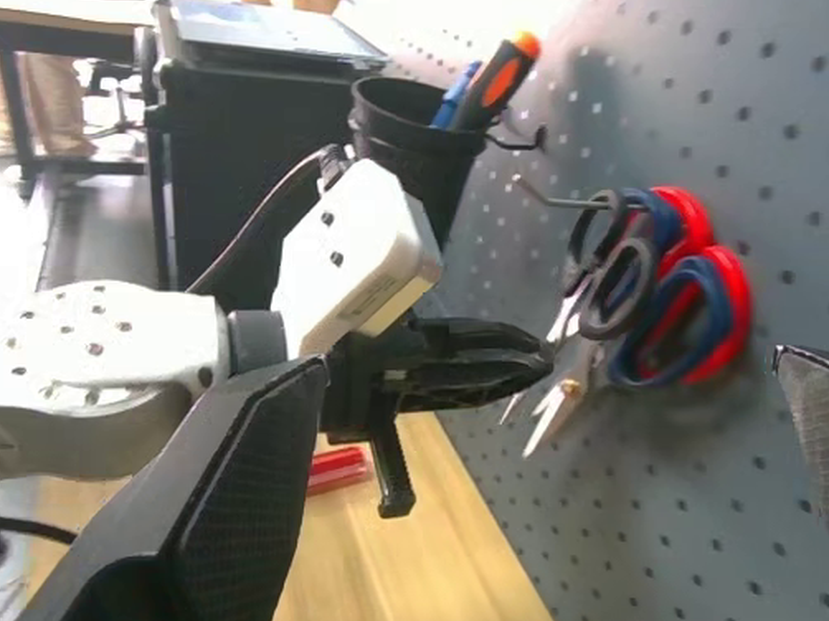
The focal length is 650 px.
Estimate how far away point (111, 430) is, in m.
0.209
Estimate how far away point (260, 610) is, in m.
0.076
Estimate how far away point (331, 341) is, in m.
0.222
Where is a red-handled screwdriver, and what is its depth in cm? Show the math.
Pixel: (499, 78)
Opposite edges: (464, 129), (531, 33)
Size in pixels = sqrt((531 - 464)^2 + (129 - 33)^2) = 117 px
Real size ≈ 6.3 cm
Distance from the camera = focal length * real size / size in pixels = 650 * 6.3 / 117 = 35.0 cm
